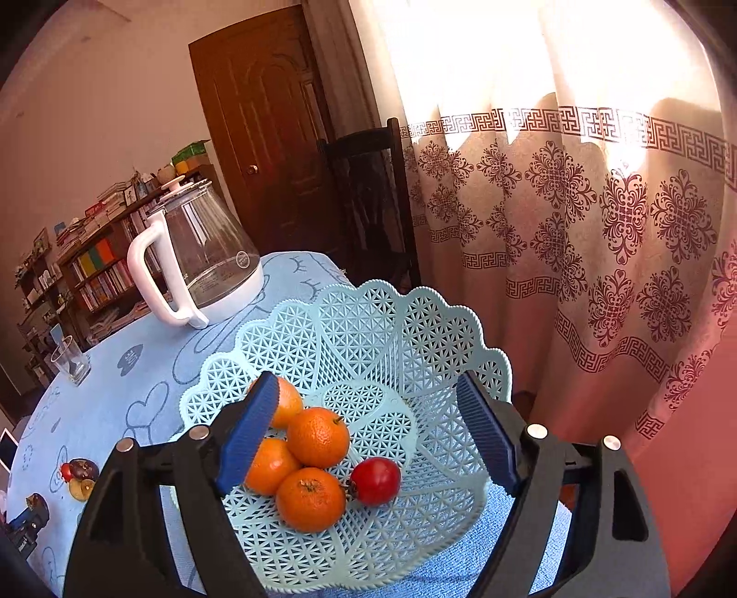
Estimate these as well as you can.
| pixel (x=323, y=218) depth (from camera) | 75.6 inches |
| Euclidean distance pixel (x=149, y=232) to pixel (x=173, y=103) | 74.5 inches |
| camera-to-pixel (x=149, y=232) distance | 10.3 inches |
